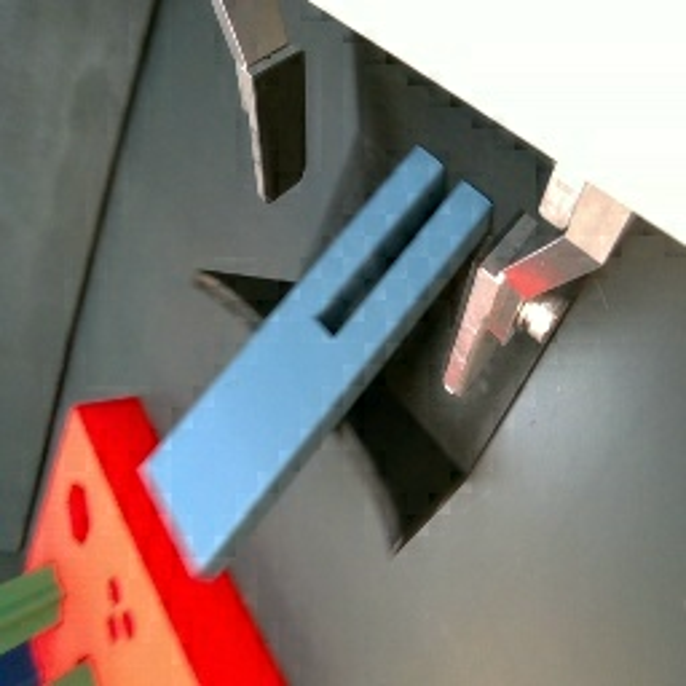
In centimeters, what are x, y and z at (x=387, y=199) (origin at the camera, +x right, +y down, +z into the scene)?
(2.2, -4.6, 17.7)

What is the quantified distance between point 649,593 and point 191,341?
27.6cm

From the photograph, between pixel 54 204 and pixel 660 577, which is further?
pixel 54 204

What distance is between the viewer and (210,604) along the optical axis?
0.872 feet

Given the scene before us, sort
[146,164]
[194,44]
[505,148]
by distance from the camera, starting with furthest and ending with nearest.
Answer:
[146,164], [194,44], [505,148]

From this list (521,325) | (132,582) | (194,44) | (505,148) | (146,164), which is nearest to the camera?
(505,148)

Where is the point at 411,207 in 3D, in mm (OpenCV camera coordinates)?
(32, -43, 176)

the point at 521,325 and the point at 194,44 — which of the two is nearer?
the point at 521,325

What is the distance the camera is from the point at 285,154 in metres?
0.16

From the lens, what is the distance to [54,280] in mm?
374

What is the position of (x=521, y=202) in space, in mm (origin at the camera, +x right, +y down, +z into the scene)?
(71, -41, 159)

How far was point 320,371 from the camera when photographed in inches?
6.15

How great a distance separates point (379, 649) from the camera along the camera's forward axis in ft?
0.73

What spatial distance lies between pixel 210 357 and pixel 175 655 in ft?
0.45

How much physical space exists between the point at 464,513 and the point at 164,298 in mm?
244

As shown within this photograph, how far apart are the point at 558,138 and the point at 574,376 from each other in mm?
125

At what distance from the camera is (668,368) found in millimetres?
153

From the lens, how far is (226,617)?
26.6 cm

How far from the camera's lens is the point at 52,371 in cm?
40.6

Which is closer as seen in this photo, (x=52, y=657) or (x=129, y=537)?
(x=129, y=537)

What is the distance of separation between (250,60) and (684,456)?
0.18 meters

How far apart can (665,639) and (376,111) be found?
7.83 inches

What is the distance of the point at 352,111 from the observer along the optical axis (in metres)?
0.23
